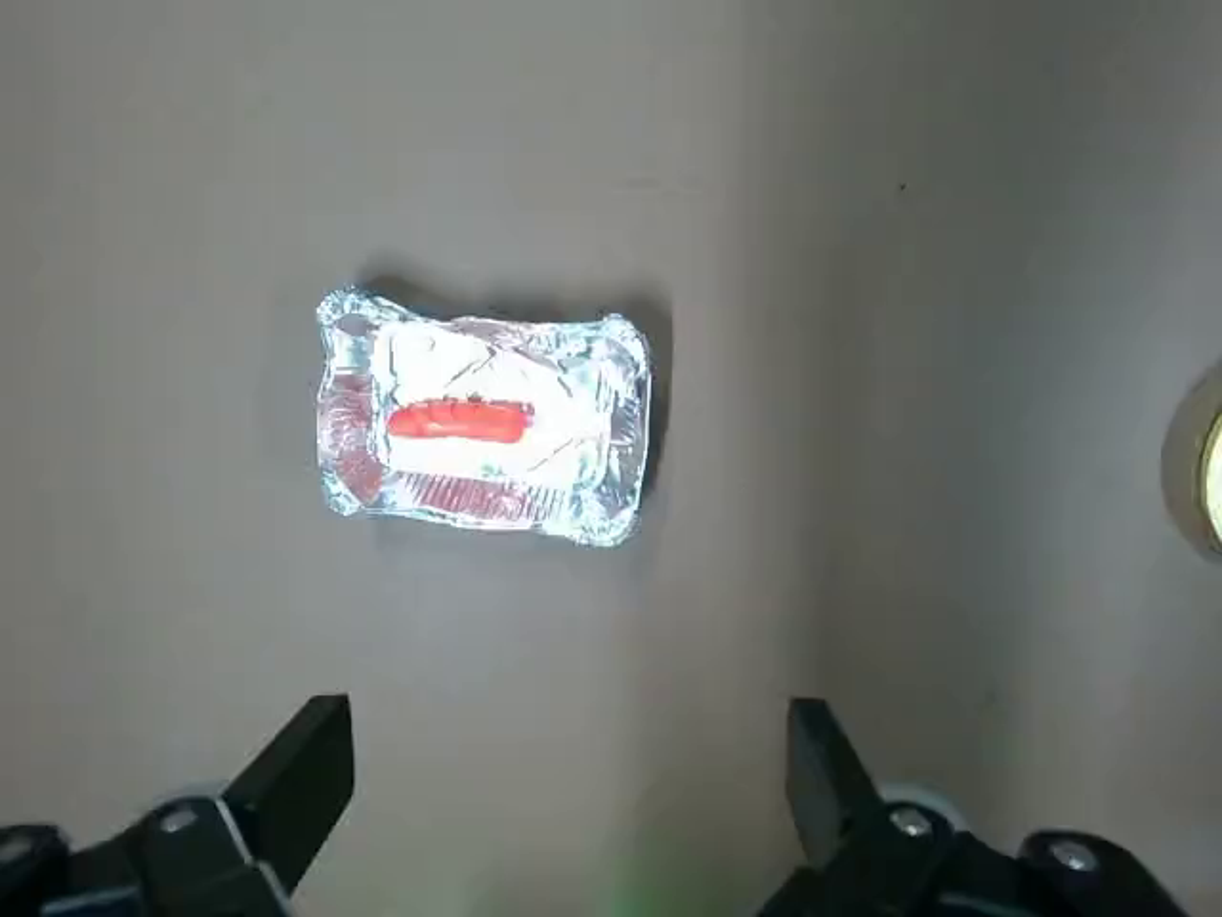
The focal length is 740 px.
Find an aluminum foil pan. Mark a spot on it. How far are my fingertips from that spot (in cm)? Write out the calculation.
Where the fingertips would meet: at (575, 709), depth ≈ 15.6 cm
Aluminum foil pan: at (485, 421), depth ≈ 52.4 cm
Forward = object depth − fingertip depth = 52.4 − 15.6 = 36.8 cm
Right of the fingertips ≈ -8.2 cm
Down from the fingertips ≈ -8.4 cm
Total distance = √(forward² + right² + down²) = √(36.8² + (-8.2)² + (-8.4)²) = 38.6 cm
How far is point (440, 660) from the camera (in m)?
0.589
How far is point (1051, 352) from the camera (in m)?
0.513
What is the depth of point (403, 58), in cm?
48.6
